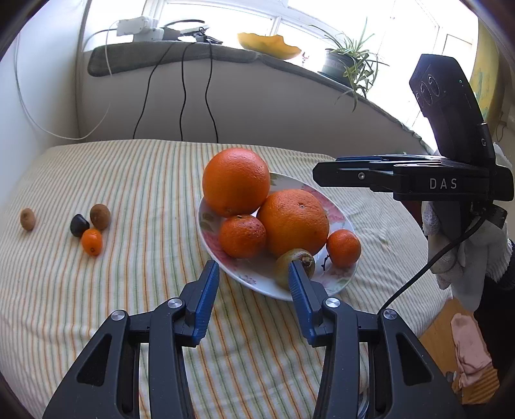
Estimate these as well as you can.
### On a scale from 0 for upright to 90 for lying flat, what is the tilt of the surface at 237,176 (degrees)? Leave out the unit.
52

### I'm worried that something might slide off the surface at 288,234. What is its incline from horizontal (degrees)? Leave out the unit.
54

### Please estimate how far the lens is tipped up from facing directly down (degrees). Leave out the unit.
49

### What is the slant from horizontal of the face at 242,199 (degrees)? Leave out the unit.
60

